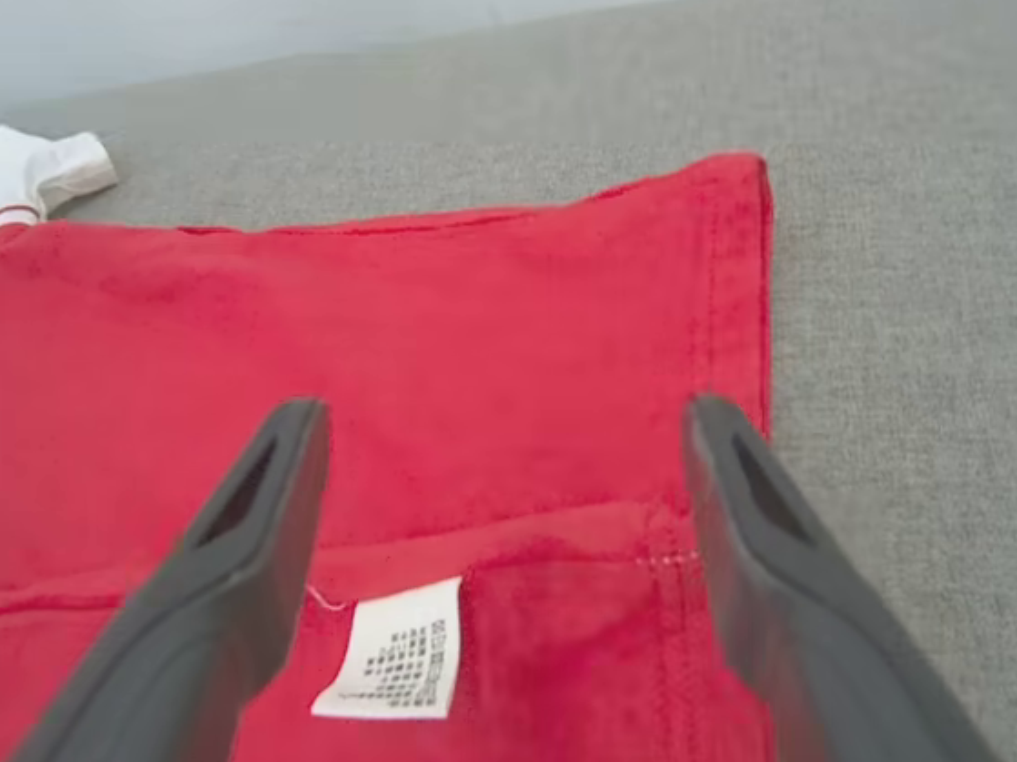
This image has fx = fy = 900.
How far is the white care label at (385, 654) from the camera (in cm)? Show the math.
True size ~ 2.2 cm
Opposite edges: (385, 597), (385, 719)
Size in the image = 719 - 597 = 122 px
Depth = focal length * true size / size in the image = 900 * 2.2 / 122 = 16.2 cm
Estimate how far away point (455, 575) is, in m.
0.18
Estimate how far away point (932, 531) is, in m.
0.18
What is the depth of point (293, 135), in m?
0.35
